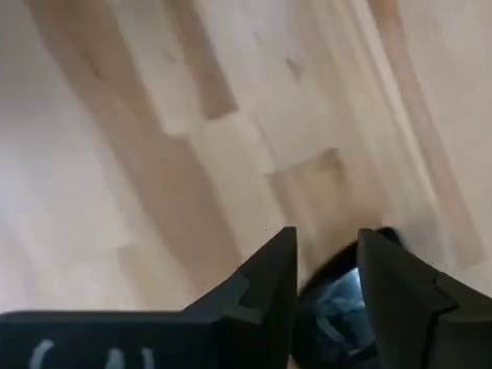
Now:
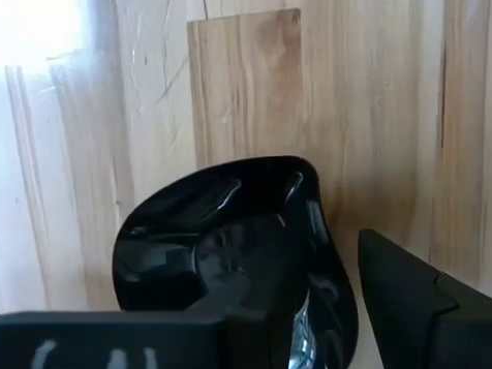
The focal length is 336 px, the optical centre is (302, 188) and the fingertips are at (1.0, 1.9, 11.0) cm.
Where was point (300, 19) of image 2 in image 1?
[338, 152]
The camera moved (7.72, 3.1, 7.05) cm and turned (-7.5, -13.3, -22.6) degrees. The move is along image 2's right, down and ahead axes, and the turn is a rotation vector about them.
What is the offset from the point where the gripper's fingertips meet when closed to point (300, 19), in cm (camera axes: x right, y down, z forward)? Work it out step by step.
In image 1: (338, 152)
Lens distortion: small
With the camera's turn undone = (338, 152) rotated by (7.5, 13.3, 22.6) degrees = (441, 138)
Shift in x = 441 − 300 = 141 px
Pixels from centre = 441 − 302 = 139 px
Depth = (focal length × move right − pixels from centre × move ahead) / shift = (336 × 7.72 − 139 × 7.05) / 141 = (2593.92 − 979.95) / 141 = 1613.97 / 141 = 11.4 cm
Right of the camera = (x − centre x) × depth / focal length = (300 − 302) × 11.4 / 336 = -0.1 cm
Down from the camera = (y − centre y) × depth / focal length = (19 − 188) × 11.4 / 336 = -5.7 cm
Offset = (right, down, depth) − fingertips = (-0.1, -5.7, 11.4) − (1.0, 1.9, 11.0) = (-1.1, -7.6, 0.4) cm
Is that point where the fingertips would close? no
